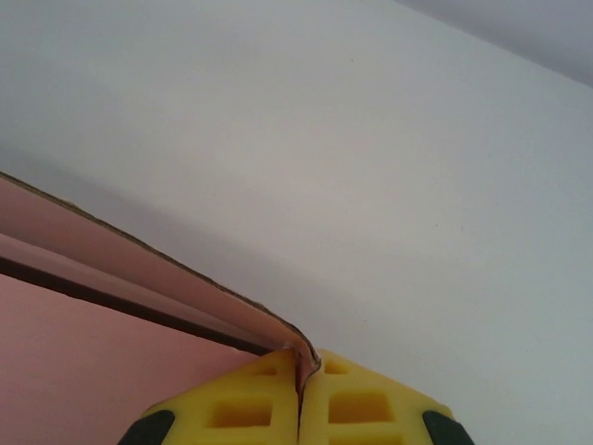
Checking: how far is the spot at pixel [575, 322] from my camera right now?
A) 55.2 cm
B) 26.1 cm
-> B) 26.1 cm
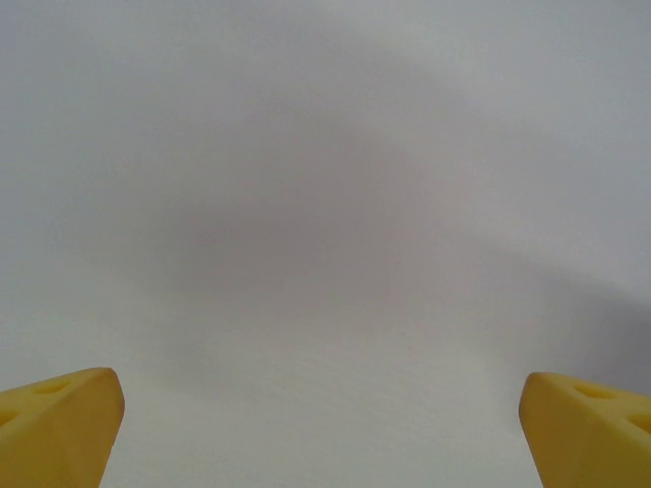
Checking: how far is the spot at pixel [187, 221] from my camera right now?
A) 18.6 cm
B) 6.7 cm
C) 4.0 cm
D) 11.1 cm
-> A) 18.6 cm
